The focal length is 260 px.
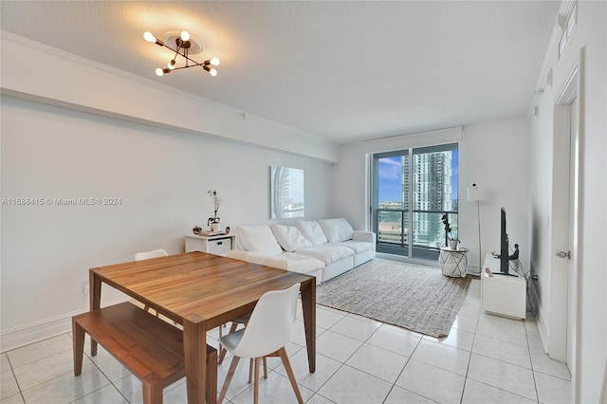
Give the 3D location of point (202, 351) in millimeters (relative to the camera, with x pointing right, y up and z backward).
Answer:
(-472, -699, -1239)

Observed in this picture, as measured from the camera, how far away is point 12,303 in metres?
2.34

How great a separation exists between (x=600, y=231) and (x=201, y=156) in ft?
12.8

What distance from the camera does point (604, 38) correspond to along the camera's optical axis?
1177mm

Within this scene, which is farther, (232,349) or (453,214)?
(453,214)

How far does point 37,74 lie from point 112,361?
250 cm

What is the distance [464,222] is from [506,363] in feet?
10.1

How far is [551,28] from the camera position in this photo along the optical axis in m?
2.04

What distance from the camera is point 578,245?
1.46m

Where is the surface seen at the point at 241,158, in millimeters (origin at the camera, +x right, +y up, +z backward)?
(-1019, 708, -4344)

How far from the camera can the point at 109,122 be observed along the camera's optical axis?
2.91 metres

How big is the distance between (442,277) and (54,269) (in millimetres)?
5077

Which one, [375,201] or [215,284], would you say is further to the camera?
[375,201]

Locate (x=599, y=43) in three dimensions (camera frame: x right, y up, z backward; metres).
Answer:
(1.38, 0.74, -1.24)

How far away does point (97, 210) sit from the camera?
2824 millimetres

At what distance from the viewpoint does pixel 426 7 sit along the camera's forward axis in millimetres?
1795

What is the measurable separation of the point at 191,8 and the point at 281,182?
335 centimetres

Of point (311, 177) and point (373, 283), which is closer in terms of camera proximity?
point (373, 283)

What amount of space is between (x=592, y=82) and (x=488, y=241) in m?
3.88

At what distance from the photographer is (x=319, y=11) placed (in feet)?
6.06

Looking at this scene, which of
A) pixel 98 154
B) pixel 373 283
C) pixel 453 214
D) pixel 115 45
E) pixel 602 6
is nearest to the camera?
pixel 602 6

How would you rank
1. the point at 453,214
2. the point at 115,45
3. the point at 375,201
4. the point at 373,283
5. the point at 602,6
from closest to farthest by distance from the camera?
the point at 602,6 → the point at 115,45 → the point at 373,283 → the point at 453,214 → the point at 375,201

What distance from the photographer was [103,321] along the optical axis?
188cm
